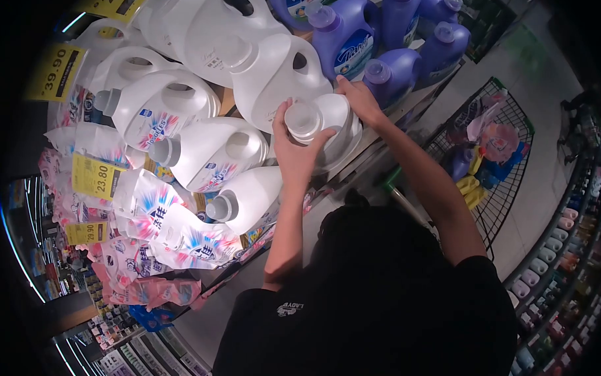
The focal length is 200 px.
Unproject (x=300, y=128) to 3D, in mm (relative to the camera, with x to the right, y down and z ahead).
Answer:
(-1, -102, 336)

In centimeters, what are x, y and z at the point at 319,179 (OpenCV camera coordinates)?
(6.3, -2.9, 66.2)

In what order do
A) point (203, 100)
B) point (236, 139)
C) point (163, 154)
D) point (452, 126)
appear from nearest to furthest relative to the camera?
point (163, 154) → point (203, 100) → point (236, 139) → point (452, 126)

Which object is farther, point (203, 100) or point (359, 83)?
point (203, 100)

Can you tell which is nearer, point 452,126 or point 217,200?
point 217,200

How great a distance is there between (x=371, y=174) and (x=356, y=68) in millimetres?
1045

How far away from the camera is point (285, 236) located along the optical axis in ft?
1.308

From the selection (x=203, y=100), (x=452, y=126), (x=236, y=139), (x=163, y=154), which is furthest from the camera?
(x=452, y=126)

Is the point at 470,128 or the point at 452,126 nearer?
the point at 470,128

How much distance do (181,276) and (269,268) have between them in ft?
2.366

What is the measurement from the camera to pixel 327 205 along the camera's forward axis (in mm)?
1418

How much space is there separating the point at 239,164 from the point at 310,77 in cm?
28.3

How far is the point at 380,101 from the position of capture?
0.443 m

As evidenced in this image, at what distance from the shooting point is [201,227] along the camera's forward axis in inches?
19.79

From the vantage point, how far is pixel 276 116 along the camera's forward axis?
1.168 ft

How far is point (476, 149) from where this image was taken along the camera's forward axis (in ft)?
2.117

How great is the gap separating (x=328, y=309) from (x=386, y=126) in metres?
1.634

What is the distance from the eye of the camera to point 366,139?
2.051ft

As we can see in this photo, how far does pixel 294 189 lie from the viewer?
370 millimetres

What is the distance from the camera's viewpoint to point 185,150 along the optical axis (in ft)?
1.259

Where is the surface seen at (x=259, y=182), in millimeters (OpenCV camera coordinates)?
(-96, -14, 467)

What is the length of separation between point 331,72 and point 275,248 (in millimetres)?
444

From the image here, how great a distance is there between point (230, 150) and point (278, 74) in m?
0.253
